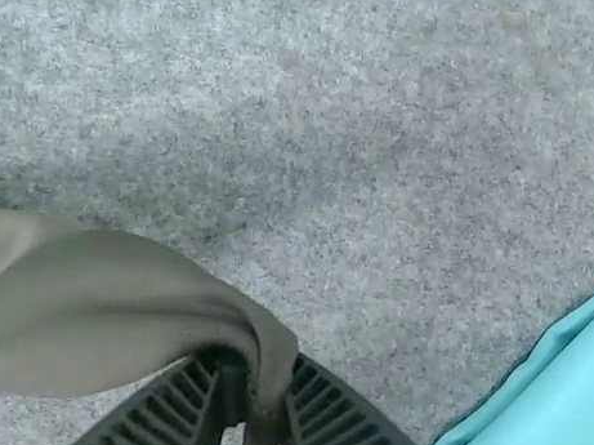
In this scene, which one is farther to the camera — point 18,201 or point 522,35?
point 522,35

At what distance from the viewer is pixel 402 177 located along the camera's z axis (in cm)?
29.7

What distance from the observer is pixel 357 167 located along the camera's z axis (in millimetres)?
293

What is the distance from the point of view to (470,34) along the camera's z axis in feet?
1.004

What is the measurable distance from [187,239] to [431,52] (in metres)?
0.155

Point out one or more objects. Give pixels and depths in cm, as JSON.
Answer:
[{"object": "flat teal cloth", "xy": [567, 425], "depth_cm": 28.3}]

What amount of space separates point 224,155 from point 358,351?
0.385 feet

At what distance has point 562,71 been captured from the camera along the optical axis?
31.3cm

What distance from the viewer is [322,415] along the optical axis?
10.4 cm

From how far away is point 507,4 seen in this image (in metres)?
0.310

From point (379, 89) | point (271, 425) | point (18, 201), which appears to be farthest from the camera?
point (379, 89)

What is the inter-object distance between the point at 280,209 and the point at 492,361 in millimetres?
136

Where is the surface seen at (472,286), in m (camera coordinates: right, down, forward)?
(0.091, 0.033, 0.299)

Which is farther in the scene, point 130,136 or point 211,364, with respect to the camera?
point 130,136

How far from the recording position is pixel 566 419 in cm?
28.3

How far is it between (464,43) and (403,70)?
3.6 cm

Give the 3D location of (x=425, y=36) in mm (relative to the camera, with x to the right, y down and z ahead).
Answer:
(65, -94, 302)

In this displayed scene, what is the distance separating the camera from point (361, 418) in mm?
104
